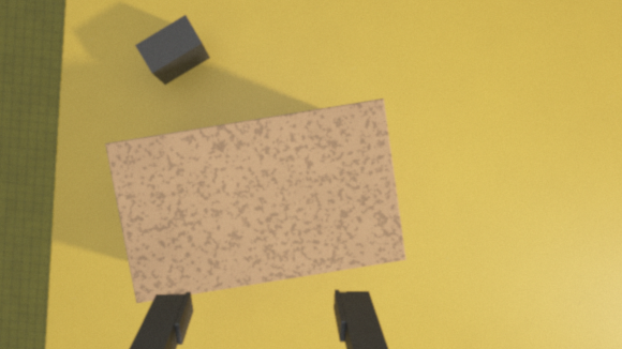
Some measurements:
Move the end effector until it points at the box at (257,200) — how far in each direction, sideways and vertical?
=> You'd go 0.7 cm left and 0.9 cm up.
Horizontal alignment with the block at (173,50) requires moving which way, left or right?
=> Left, no doubt.
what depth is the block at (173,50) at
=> Roughly 28.8 cm from the viewpoint.
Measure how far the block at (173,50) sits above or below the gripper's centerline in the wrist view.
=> I'd say 9.4 cm up.
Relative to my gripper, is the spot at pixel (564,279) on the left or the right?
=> From what I can see, right.
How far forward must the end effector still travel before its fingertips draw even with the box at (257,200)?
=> Approx. 9.0 cm.
